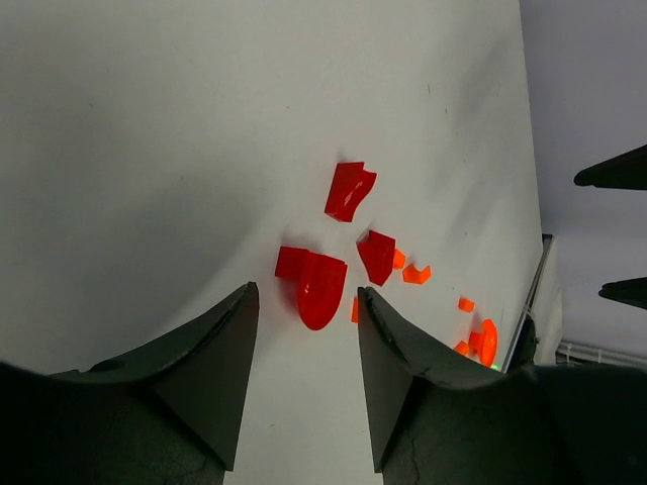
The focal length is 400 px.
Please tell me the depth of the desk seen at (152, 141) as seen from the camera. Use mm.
I'd say 148 mm.
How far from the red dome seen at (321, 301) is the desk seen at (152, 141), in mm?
112 mm
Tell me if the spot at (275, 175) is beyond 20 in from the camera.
No
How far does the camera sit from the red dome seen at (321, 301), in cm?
Depth: 21.0 cm.
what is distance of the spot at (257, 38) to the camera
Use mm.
Depth: 182 mm.
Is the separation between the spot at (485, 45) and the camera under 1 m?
Yes
